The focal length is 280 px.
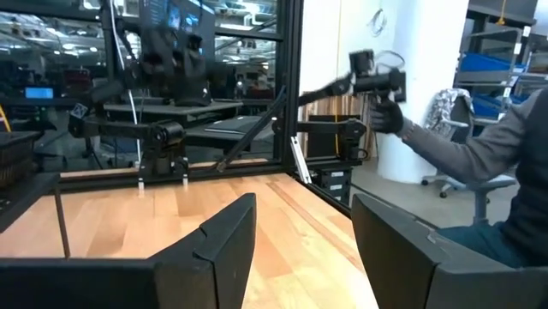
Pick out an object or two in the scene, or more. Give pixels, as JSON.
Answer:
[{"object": "grey sleeve", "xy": [479, 146]}]

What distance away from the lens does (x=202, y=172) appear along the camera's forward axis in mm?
663

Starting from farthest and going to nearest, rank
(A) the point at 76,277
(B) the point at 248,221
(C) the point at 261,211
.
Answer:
(C) the point at 261,211, (B) the point at 248,221, (A) the point at 76,277

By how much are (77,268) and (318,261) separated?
1.311 feet

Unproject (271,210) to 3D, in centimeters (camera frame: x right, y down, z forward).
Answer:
(-0.8, 10.3, 53.2)

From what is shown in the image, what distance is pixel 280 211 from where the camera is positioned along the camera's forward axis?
53.3 centimetres

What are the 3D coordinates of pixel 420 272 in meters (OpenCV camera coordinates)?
(0.033, 0.027, 0.064)

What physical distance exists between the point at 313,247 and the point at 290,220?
8.3 cm

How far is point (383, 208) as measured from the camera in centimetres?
9.1

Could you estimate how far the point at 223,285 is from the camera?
2.52 inches

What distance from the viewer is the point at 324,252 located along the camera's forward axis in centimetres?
42.2

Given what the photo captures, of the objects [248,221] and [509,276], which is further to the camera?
[248,221]

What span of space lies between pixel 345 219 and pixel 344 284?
0.612 feet

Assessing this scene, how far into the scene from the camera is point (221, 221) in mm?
79

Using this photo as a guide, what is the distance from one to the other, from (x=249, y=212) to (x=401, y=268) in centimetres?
4.5

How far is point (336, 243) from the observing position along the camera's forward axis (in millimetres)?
452

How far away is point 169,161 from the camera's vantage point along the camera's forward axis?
2.121 feet

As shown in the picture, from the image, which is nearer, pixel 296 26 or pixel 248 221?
pixel 248 221
